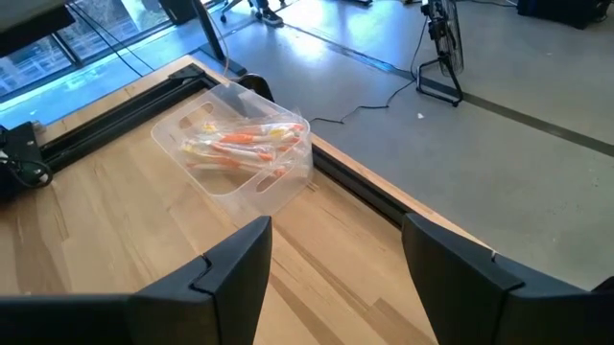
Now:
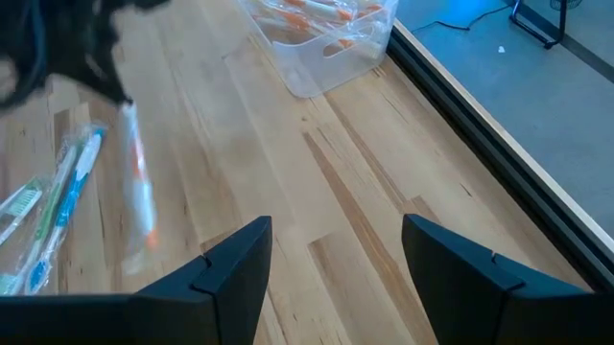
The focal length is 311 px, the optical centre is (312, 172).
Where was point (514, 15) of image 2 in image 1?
[420, 87]
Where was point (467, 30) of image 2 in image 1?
[387, 107]
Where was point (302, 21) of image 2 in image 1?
[234, 161]
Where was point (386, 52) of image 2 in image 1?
[314, 168]
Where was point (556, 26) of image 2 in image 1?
[454, 87]
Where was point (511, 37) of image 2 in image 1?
[424, 104]
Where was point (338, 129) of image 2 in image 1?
[289, 252]
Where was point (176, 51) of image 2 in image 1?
[120, 213]
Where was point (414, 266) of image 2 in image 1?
on the gripper
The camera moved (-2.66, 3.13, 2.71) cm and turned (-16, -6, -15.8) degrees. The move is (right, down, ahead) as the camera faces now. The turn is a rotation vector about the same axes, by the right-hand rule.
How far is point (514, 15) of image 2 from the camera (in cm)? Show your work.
Match in image 1: (420, 87)
Lens distortion: small
Without the rotation = (420, 87) rotated by (16, 6, 15.8) degrees = (509, 22)
Shift in y = 22 - 15 = 7 px, too small to triangulate
Depth by eye ≈ 155.6 cm
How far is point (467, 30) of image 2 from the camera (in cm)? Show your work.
Match in image 1: (387, 107)
Lens distortion: small
Without the rotation = (387, 107) rotated by (16, 6, 15.8) degrees = (462, 37)
Shift in y = 37 - 30 = 7 px, too small to triangulate
Depth by eye ≈ 156.9 cm
